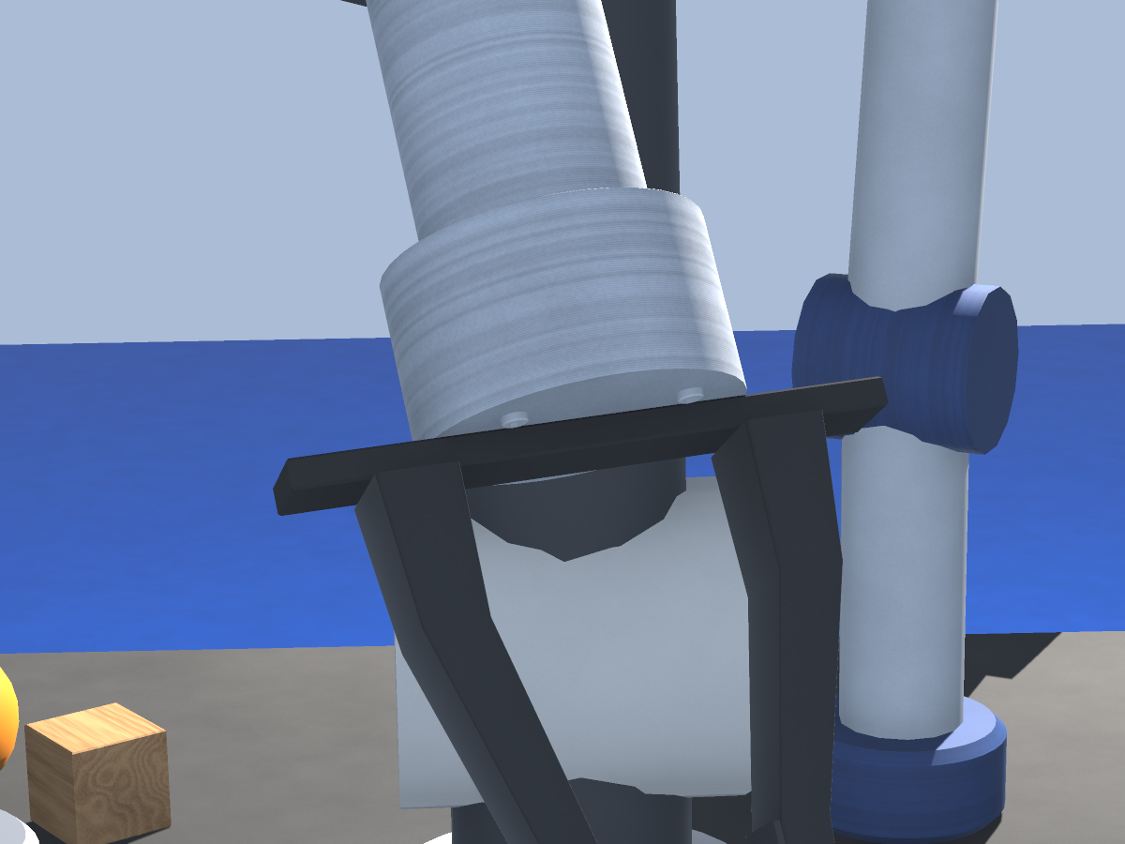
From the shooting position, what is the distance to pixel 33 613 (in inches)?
147.17

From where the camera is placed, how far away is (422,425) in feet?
1.627

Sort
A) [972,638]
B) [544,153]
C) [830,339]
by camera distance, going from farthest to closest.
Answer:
[972,638], [830,339], [544,153]

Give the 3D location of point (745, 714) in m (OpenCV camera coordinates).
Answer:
(0.053, 0.084, 0.784)

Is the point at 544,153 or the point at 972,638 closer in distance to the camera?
the point at 544,153

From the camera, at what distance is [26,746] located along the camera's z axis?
985mm

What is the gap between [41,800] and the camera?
982 mm

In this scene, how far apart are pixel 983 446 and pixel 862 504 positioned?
0.154 feet

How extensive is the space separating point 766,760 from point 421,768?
303mm

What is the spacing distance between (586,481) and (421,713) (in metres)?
0.082

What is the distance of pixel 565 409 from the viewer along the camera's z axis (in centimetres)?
49.3

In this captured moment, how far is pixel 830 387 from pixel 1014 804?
51.6 centimetres

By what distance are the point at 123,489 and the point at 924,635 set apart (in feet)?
11.516

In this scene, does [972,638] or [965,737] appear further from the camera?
[972,638]

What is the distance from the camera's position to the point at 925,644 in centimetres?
95.6

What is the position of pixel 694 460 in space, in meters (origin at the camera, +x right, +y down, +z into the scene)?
(0.218, 0.064, 4.482)

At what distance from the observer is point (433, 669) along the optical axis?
0.482m

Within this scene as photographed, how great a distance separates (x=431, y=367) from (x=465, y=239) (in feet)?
0.079

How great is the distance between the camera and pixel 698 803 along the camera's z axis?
1001 millimetres

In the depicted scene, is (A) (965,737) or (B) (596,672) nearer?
(B) (596,672)

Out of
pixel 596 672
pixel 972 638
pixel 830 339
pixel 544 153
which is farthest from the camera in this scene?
pixel 972 638

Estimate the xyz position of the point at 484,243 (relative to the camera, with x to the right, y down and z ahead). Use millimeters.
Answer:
(-14, -32, 487)

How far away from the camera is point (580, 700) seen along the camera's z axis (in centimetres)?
77.8
